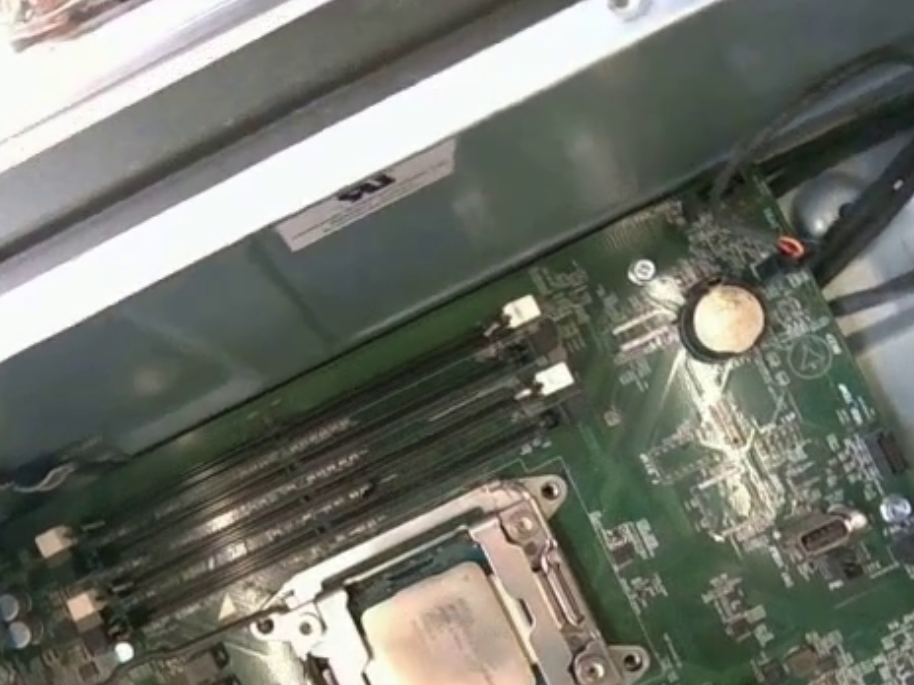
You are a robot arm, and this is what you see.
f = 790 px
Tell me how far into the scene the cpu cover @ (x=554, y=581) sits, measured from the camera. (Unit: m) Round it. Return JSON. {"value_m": 0.22}
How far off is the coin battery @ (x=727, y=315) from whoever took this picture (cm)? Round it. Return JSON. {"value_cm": 22}
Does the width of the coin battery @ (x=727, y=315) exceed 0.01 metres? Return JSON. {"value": true}
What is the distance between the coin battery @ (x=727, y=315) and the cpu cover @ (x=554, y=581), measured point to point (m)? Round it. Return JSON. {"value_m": 0.09}
